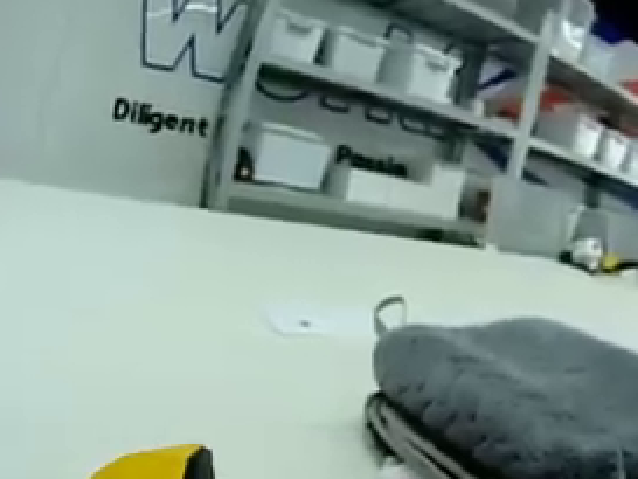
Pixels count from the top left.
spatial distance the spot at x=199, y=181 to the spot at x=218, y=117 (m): 0.34
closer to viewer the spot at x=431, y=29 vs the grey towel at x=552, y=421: grey towel at x=552, y=421
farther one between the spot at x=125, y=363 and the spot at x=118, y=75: spot at x=118, y=75
